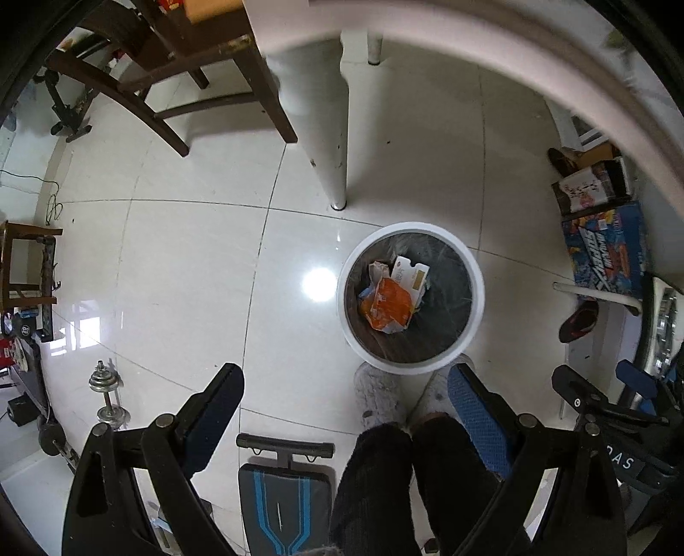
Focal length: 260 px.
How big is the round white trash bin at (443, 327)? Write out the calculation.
Real span ≈ 24.9 cm
Edges: (410, 222), (410, 374)
Span in pixels = 374 − 222 = 152 px
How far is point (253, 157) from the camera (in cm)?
67.3
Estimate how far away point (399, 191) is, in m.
0.664
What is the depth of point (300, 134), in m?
0.270
